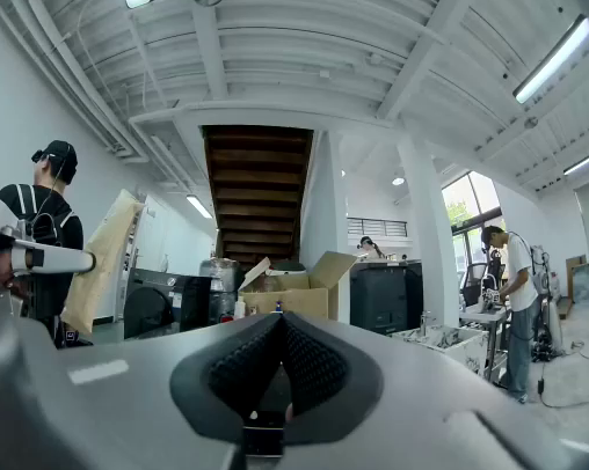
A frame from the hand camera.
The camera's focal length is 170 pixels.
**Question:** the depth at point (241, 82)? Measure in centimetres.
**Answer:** 132.1 centimetres

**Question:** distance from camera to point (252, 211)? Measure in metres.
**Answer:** 2.523 metres

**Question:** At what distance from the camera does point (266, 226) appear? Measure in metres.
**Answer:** 2.741 metres

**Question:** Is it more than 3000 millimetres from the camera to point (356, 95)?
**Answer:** No

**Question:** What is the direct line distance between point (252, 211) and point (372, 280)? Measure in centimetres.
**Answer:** 185.4 centimetres

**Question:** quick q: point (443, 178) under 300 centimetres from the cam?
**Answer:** No

